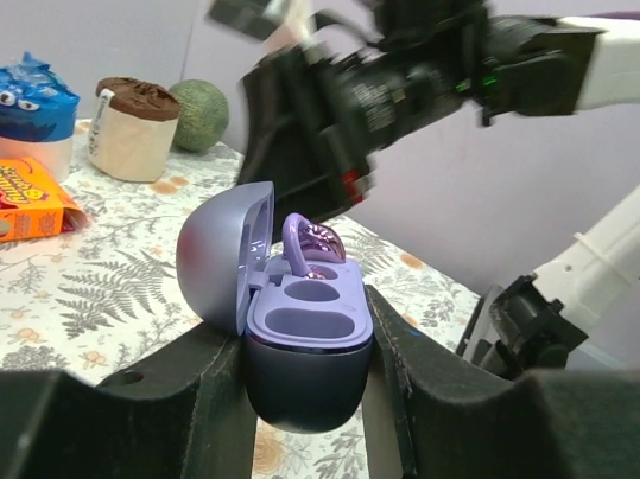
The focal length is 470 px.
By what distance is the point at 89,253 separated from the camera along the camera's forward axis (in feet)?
1.68

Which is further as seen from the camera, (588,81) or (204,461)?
(588,81)

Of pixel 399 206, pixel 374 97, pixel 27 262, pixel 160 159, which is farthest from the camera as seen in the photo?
pixel 399 206

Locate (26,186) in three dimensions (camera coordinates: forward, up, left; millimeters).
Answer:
(497, 57, 319)

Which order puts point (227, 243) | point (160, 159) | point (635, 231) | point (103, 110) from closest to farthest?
point (227, 243) → point (635, 231) → point (103, 110) → point (160, 159)

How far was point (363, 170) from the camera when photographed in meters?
0.28

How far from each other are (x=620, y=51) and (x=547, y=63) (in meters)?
0.07

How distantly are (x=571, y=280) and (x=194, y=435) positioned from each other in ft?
1.59

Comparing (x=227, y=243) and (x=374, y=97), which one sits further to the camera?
(x=374, y=97)

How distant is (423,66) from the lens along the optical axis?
0.30 meters

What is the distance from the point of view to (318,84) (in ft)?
0.87

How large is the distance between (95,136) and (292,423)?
64.8 cm

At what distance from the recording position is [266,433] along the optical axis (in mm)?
400

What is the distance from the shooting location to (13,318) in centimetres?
40.3

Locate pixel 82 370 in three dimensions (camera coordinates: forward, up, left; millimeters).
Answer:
(385, -110, 199)

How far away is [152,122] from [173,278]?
238 millimetres

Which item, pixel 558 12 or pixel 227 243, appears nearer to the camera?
pixel 227 243

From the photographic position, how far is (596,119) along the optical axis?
664 mm

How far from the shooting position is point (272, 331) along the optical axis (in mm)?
92

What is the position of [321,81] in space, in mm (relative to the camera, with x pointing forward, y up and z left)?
(264, 90, -1)

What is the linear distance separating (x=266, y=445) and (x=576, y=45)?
37.7 centimetres

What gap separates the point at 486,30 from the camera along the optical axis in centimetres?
29.8

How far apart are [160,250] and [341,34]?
0.49 m
